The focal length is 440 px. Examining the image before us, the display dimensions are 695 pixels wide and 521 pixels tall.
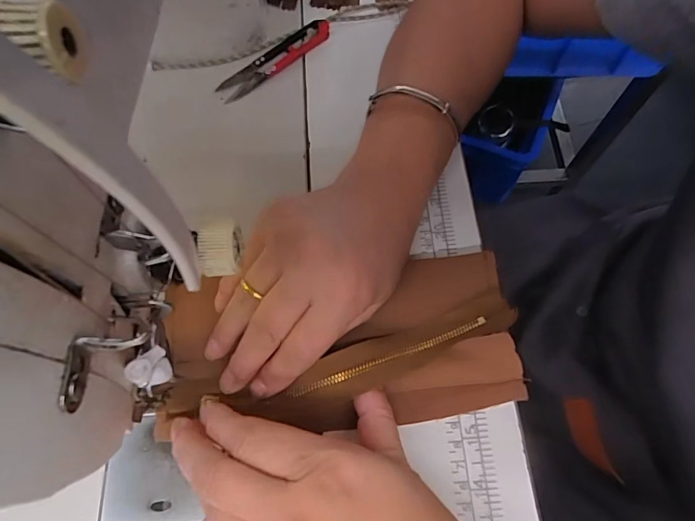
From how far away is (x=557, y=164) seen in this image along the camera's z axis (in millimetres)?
990

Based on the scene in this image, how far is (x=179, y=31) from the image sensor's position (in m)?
0.327

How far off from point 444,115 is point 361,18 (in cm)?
16.2

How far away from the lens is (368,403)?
23.8 cm

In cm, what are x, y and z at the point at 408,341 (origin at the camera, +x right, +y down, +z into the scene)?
(3.6, 4.8, 26.2)

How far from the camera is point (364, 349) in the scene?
0.253 m

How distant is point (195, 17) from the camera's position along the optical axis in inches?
12.67

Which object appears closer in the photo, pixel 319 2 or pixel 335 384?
pixel 335 384

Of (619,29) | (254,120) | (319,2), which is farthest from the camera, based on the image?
(319,2)

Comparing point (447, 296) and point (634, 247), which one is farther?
point (634, 247)

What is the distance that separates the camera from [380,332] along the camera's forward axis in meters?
0.269

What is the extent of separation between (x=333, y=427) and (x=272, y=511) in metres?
0.069

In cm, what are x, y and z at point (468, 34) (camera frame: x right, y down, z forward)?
(8.4, -15.7, 30.6)

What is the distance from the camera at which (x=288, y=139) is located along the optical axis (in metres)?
0.327

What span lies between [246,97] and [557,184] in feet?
2.858

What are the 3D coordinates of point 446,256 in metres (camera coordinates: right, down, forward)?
(0.065, -0.002, 0.288)

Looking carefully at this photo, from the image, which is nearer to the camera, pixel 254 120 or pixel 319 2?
pixel 254 120

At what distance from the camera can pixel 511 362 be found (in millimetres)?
245

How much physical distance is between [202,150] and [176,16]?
10.1 cm

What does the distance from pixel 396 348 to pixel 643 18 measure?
9.30 inches

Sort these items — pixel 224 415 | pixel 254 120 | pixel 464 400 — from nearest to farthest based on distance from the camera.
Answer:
pixel 224 415 < pixel 464 400 < pixel 254 120

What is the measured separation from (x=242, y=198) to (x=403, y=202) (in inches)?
4.98

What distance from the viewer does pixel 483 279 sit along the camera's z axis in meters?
0.276
